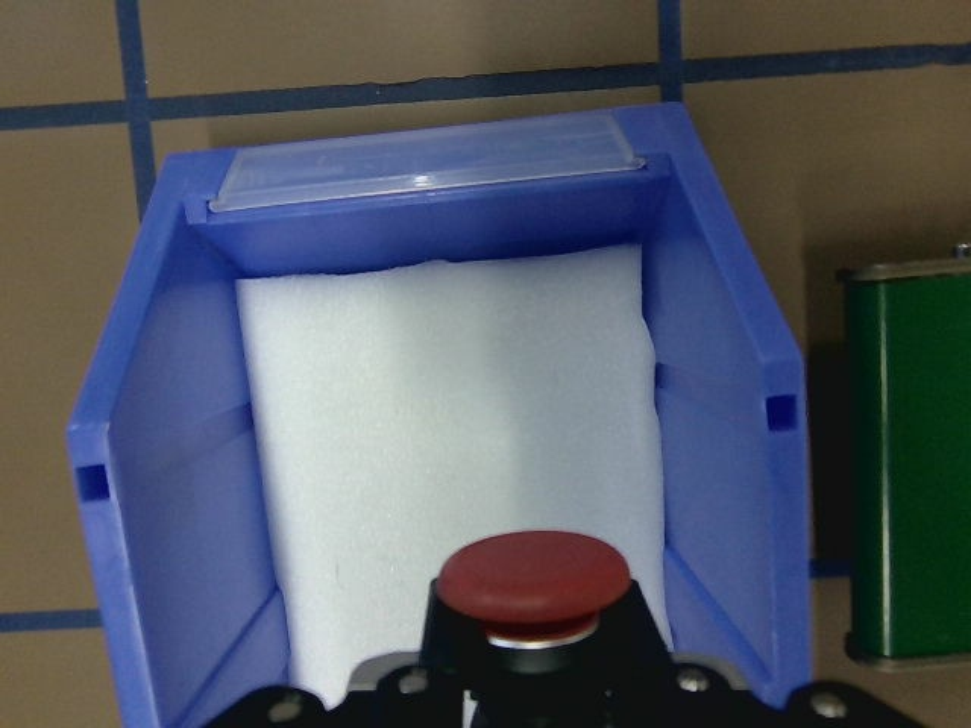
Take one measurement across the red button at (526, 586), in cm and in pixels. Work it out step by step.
Actual span ~ 3.8 cm
Edge pixels: (437, 586), (628, 586)
Span in pixels = 628 - 437 = 191 px
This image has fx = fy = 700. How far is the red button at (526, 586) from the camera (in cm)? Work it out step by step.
Distance = focal length * actual span / span in pixels = 700 * 3.8 / 191 = 13.9 cm
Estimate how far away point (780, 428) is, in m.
0.193
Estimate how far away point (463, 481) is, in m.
0.302
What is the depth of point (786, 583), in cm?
20.0
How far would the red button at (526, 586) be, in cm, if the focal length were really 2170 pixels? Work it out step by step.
Distance = focal length * actual span / span in pixels = 2170 * 3.8 / 191 = 43.2 cm
